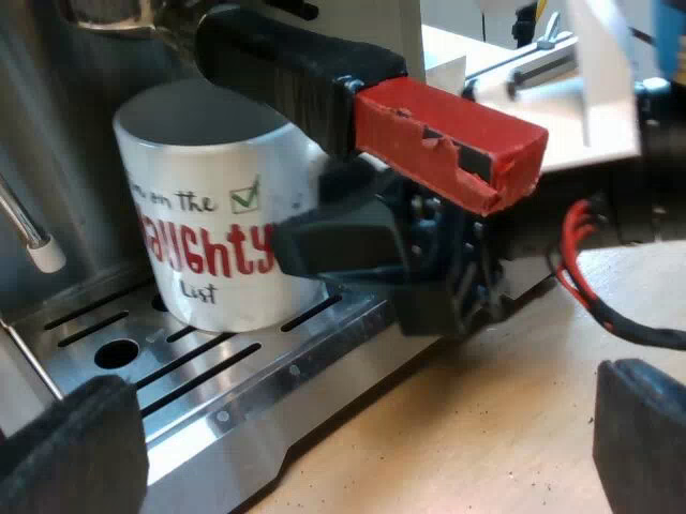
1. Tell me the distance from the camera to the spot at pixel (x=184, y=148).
9.8 inches
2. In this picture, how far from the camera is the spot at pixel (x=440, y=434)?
12.6 inches
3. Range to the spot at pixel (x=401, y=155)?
6.2 inches
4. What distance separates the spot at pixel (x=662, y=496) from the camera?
3.8 inches
